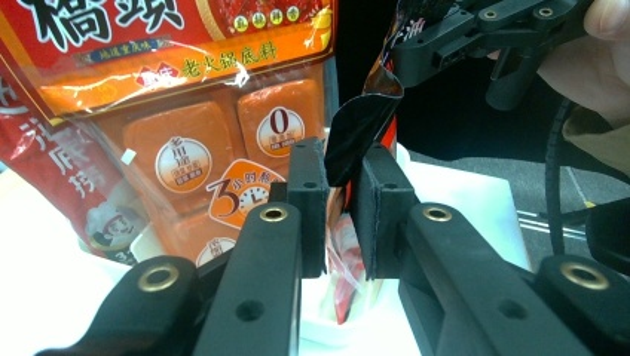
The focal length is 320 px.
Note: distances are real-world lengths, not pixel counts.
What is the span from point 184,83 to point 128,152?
51mm

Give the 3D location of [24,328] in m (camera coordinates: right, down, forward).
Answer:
(-0.212, 0.111, 0.235)

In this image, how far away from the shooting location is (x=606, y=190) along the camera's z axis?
136.0 cm

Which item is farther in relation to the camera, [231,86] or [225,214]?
[225,214]

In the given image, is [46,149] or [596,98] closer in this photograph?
[46,149]

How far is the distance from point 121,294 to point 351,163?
0.071m

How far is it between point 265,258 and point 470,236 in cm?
4.2

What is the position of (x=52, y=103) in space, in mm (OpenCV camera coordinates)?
(-132, -38, 162)

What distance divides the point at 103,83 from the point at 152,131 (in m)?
0.033

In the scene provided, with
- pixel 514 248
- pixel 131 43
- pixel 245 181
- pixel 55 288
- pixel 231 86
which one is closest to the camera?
pixel 131 43

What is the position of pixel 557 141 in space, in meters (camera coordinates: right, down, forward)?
(0.210, -0.031, 0.273)

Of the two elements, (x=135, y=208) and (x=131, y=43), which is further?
(x=135, y=208)

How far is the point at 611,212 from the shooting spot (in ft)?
1.061

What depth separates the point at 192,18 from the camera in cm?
17.5

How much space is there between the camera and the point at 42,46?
151 millimetres

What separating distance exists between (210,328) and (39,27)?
0.177 meters

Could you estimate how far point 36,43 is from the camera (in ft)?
0.492

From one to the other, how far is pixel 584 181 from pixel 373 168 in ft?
5.767

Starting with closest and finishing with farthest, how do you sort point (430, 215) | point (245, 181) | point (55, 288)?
point (430, 215)
point (245, 181)
point (55, 288)

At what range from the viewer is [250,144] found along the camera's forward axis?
21.8 cm

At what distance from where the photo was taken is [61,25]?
15.2cm

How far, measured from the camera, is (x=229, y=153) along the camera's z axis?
21.3cm

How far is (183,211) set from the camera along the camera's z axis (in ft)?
0.705
